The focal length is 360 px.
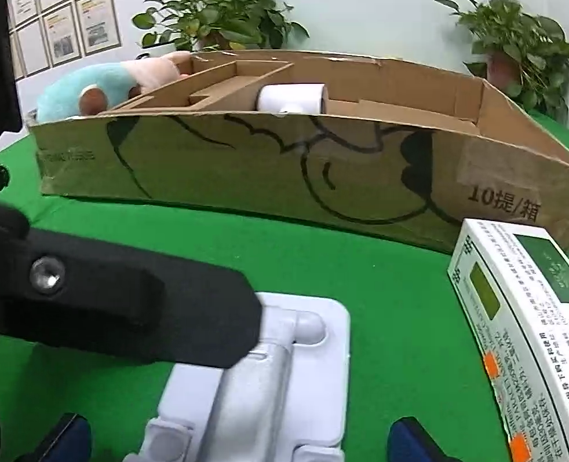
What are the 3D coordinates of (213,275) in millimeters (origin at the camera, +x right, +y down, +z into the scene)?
(-13, 8, 62)

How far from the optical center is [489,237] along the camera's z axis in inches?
6.01

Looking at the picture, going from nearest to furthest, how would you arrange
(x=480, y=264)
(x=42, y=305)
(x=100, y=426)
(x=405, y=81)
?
(x=42, y=305)
(x=100, y=426)
(x=480, y=264)
(x=405, y=81)

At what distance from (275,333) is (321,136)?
11.1cm

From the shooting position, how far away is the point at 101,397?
0.119 meters

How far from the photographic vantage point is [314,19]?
1.108 m

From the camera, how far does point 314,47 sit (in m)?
1.169

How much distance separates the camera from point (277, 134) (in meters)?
0.192

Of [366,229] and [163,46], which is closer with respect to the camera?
[366,229]

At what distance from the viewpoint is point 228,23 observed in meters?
0.918

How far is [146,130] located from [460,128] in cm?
38.4

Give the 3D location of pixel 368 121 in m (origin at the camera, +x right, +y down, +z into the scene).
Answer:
(0.043, -0.057, 0.174)

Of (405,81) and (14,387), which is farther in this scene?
(405,81)

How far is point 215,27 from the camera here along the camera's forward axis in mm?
931

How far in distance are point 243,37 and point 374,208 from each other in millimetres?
926

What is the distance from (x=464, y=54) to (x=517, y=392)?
1260 mm

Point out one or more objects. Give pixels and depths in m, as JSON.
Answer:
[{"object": "green tabletop", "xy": [398, 316], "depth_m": 0.159}, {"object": "cardboard box", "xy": [294, 166], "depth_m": 0.201}]

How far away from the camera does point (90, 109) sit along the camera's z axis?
22.1cm
